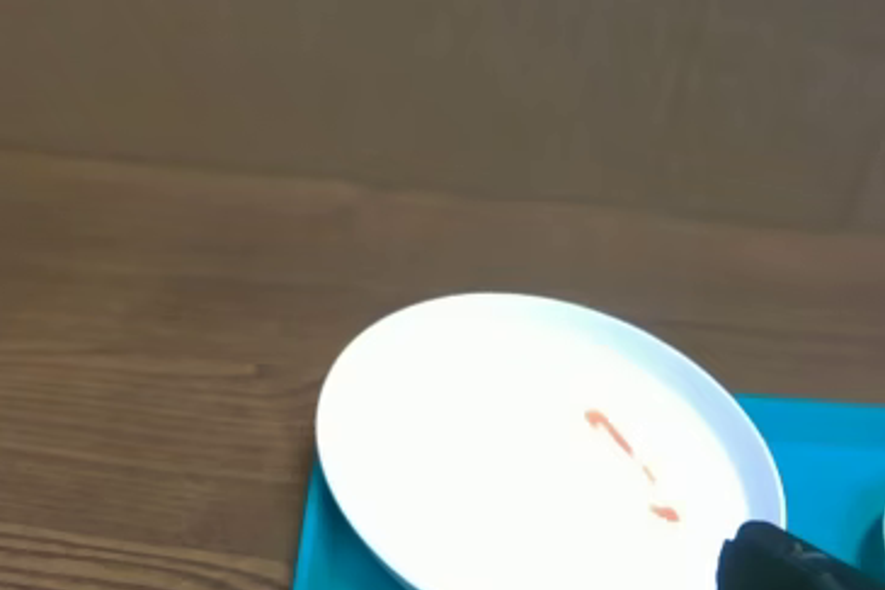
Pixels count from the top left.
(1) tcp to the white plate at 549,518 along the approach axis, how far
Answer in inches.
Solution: 6.7 in.
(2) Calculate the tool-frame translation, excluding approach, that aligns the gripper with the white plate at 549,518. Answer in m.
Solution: Right by 0.084 m and down by 0.153 m.
